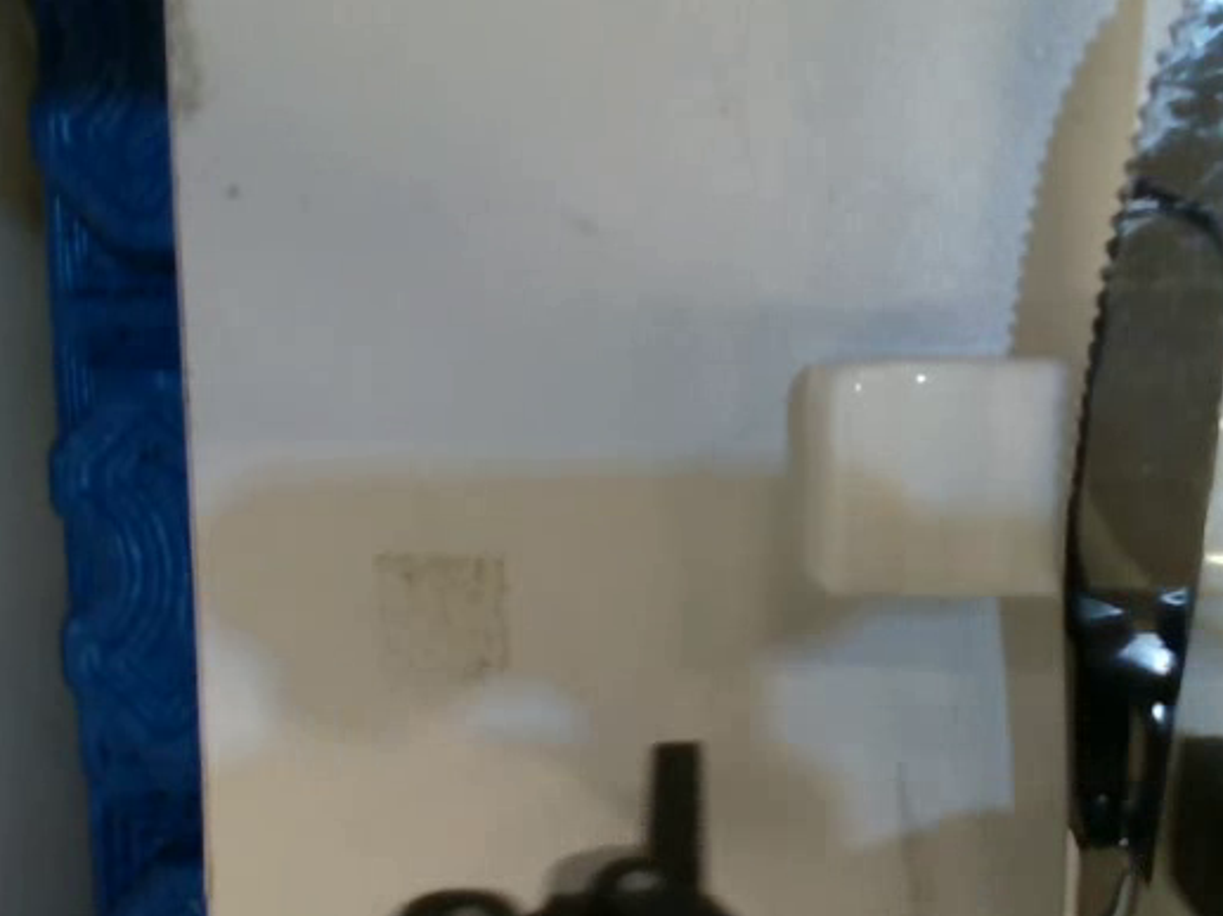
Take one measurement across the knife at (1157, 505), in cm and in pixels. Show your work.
Real size ≈ 1.6 cm
Edge pixels: (1072, 495), (1206, 511)
Size in the image = √((1206 - 1072)² + (511 - 495)²) = 135 px
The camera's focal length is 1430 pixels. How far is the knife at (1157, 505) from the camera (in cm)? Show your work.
Distance = focal length × real size / size in the image = 1430 × 1.6 / 135 = 16.9 cm
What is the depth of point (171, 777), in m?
0.45
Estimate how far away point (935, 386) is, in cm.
18.4
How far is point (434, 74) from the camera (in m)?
0.20
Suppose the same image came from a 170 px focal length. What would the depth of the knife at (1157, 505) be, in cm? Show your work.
Distance = focal length × real size / size in the image = 170 × 1.6 / 135 = 2.0 cm
